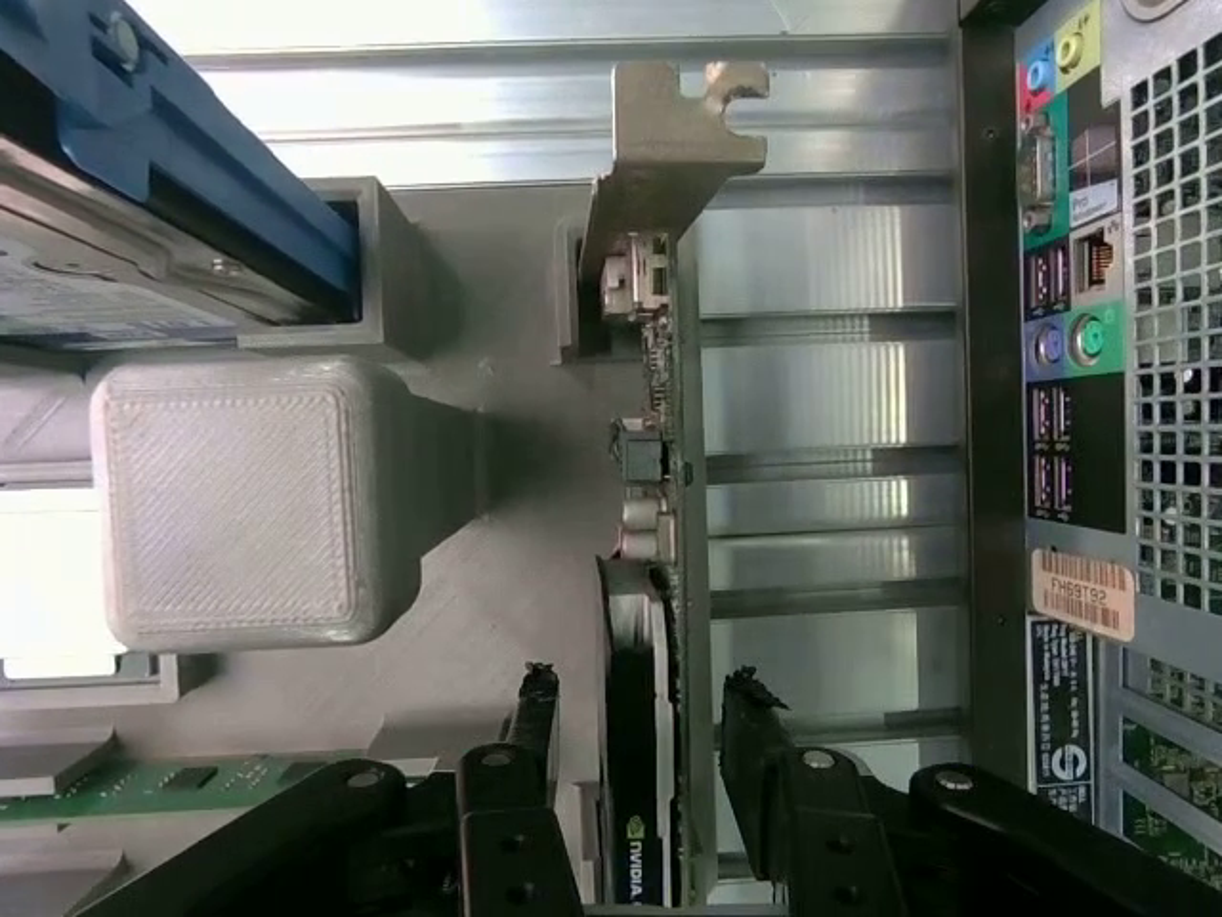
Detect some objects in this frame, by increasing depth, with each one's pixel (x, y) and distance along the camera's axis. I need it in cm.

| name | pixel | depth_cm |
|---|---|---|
| white plastic box | [251, 503] | 7.0 |
| blue hard drive | [88, 88] | 8.0 |
| green circuit board | [1194, 778] | 17.5 |
| green circuit board | [115, 788] | 19.4 |
| green circuit board | [1142, 826] | 19.6 |

